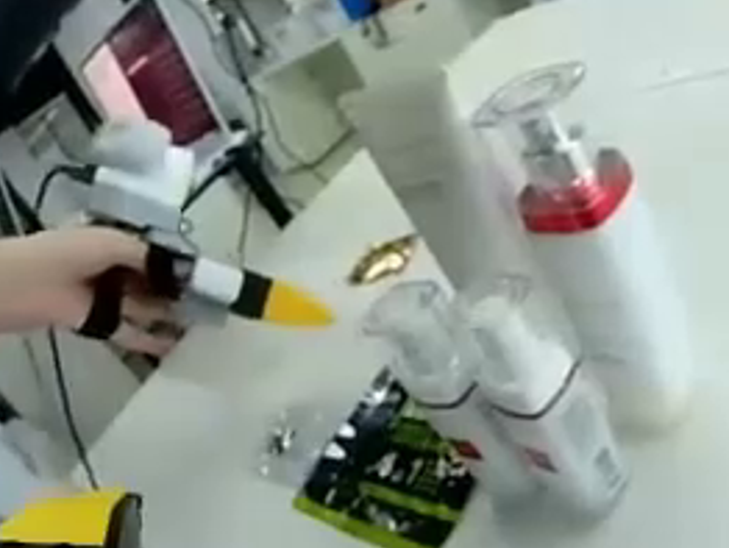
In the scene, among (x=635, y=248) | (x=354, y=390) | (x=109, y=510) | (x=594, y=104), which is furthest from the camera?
(x=594, y=104)

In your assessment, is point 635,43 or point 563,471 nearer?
point 563,471

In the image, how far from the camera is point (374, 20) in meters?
2.90

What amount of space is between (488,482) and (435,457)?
0.06m

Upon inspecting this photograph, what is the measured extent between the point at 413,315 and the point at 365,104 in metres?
0.08

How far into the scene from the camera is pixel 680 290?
298mm

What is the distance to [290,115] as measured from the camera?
12.461 feet

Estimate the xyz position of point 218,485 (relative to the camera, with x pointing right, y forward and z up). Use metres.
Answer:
(-0.108, 0.400, -0.154)

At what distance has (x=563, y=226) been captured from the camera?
193 millimetres

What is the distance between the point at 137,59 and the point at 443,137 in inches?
28.57

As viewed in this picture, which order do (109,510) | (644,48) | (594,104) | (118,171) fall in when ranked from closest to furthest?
(109,510)
(118,171)
(594,104)
(644,48)

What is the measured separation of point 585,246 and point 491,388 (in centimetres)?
5.8

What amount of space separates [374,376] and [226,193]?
2.217 ft

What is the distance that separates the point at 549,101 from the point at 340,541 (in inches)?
9.65

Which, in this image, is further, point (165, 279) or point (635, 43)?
point (635, 43)

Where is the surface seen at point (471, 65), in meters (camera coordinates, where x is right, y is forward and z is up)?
(0.183, 0.963, 0.361)

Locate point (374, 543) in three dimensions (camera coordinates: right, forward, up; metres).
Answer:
(0.003, 0.282, -0.139)

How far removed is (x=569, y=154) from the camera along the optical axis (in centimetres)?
18.6

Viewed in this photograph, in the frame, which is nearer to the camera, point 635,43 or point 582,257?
point 582,257

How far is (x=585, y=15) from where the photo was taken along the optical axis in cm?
87.0

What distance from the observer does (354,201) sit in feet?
2.35

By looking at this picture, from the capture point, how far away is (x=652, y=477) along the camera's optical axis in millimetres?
223

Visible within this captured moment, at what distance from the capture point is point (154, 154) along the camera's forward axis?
368 millimetres
